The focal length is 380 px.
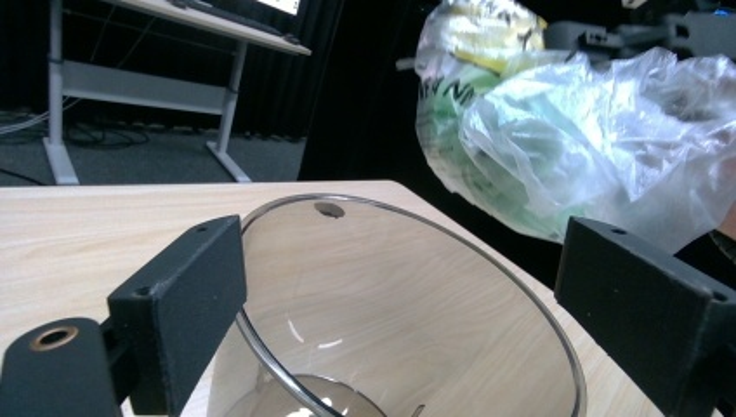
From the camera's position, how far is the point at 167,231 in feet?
1.295

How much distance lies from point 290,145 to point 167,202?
2394mm

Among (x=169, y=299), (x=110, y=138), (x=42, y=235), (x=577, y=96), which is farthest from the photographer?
(x=110, y=138)

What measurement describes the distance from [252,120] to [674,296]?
8.781 ft

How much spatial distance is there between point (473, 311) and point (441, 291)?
0.024m

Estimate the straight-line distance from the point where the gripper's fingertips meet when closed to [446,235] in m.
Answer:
0.134

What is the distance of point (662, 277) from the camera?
2.76 inches

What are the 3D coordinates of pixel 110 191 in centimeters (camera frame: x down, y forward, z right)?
(-1.9, 41.8, -28.8)

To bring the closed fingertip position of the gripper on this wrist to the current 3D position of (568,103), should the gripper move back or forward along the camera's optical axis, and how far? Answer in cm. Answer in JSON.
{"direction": "forward", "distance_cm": 5.1}

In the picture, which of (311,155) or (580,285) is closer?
(580,285)

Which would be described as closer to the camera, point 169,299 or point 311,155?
point 169,299

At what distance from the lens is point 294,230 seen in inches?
8.53

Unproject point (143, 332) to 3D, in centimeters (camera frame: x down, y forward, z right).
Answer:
(2.0, 6.2, -3.7)

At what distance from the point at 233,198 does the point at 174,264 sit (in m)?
0.454

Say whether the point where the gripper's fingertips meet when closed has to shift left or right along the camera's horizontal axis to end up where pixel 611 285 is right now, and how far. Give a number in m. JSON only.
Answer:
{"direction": "right", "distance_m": 0.045}

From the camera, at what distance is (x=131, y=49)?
185.5cm

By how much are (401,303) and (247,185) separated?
36.8cm

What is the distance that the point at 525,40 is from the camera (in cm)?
22.1

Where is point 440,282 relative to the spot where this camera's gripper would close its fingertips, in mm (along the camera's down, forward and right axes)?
(40, 129, 36)

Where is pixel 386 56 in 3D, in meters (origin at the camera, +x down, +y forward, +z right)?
(-0.621, 1.535, 0.073)

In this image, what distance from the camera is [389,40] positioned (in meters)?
1.513

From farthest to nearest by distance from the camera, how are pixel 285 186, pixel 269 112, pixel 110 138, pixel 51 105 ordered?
pixel 269 112 > pixel 110 138 > pixel 51 105 > pixel 285 186

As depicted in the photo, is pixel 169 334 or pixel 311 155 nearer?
pixel 169 334

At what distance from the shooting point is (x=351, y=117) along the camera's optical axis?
164.9 centimetres

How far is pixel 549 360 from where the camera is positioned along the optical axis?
0.577 ft

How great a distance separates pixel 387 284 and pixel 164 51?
2192 mm

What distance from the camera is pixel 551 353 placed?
178 mm
